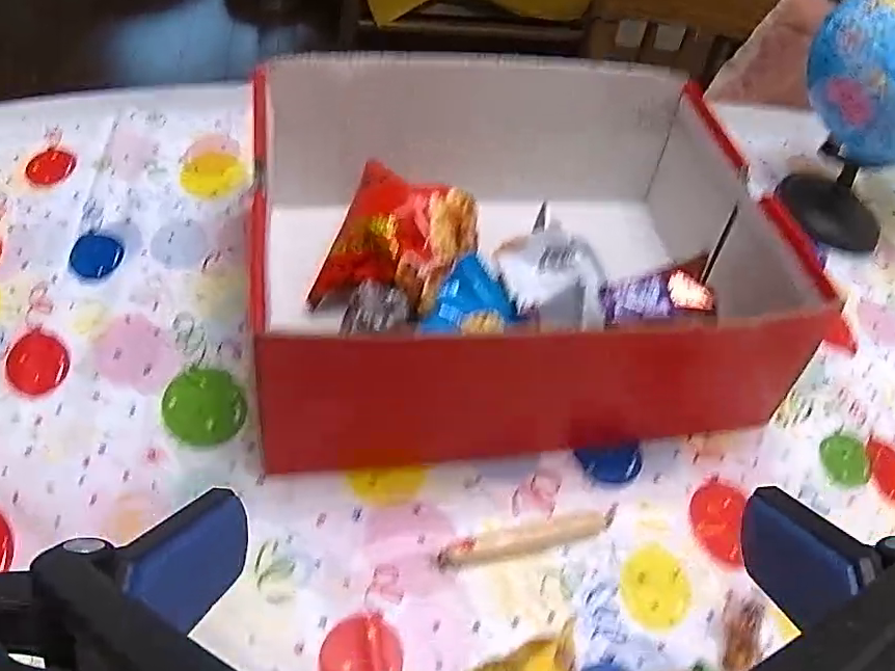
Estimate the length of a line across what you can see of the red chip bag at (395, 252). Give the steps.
Physical size ≈ 6.5 cm
Edges: (339, 228), (445, 275)
Size in the image = sqrt((445 - 339)^2 + (275 - 228)^2) = 116 px
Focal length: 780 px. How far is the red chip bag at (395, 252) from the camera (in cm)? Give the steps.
Depth = focal length * physical size / size in the image = 780 * 6.5 / 116 = 43.7 cm
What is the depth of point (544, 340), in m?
0.312
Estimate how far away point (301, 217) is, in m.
0.491
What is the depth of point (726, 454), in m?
0.416
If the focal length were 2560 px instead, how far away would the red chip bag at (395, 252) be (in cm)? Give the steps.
Depth = focal length * physical size / size in the image = 2560 * 6.5 / 116 = 143.4 cm
